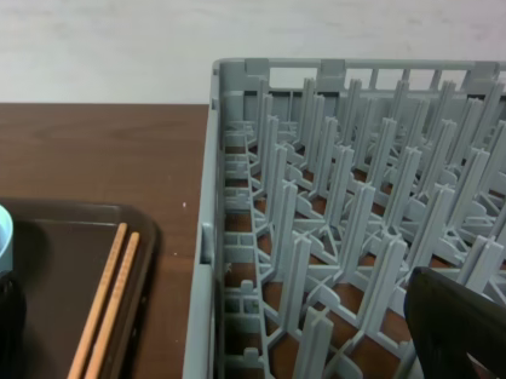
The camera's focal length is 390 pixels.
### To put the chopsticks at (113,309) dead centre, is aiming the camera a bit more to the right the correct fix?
No.

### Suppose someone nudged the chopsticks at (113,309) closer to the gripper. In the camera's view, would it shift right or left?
Right.

